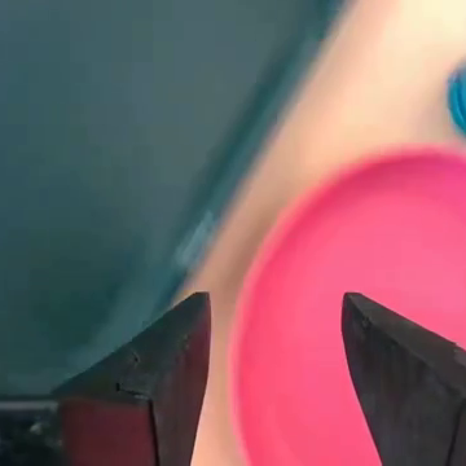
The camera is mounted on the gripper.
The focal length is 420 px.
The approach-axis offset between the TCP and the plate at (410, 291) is 17.4 cm.
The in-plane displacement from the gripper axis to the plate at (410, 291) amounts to 11.3 cm right and 8.4 cm down.
